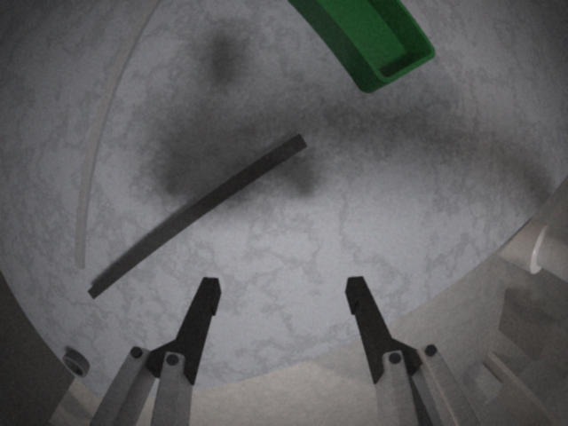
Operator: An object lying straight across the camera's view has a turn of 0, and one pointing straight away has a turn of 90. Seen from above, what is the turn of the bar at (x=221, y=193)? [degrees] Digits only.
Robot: 33
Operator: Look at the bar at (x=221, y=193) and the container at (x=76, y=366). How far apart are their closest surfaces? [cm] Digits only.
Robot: 14.2
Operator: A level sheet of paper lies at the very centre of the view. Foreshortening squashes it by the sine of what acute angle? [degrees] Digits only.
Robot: 75
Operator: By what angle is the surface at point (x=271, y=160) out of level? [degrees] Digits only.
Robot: 0
